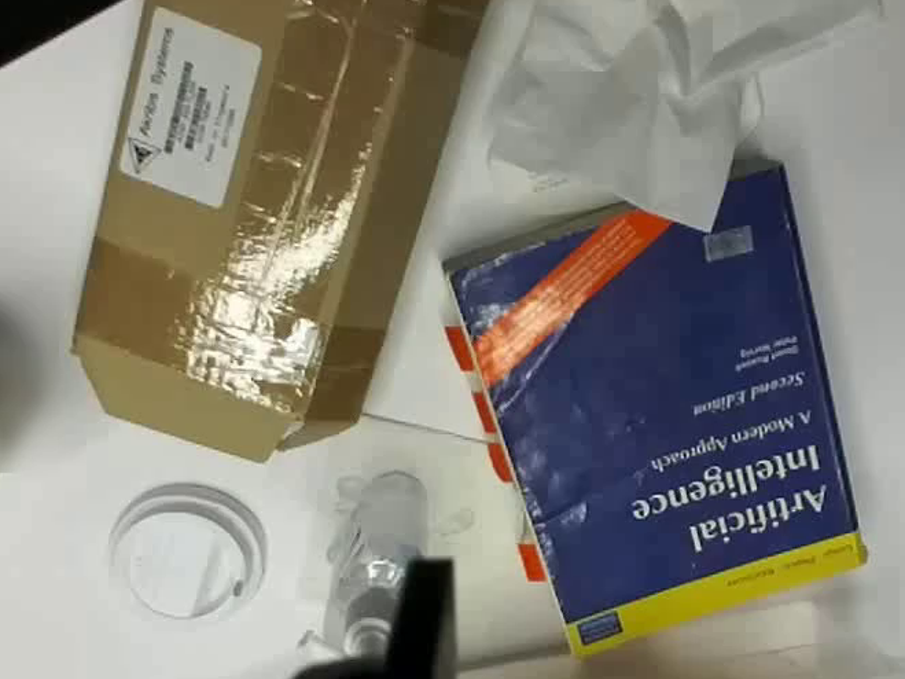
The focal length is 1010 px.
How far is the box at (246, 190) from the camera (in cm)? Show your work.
Real span ≈ 14.8 cm
Opposite edges: (110, 156), (416, 233)
Span in the image = √((416 − 110)² + (233 − 156)²) = 316 px
Distance = focal length × real span / span in the image = 1010 × 14.8 / 316 = 47.3 cm
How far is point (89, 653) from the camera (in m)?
0.628
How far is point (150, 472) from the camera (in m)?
0.587
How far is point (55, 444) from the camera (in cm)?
57.5
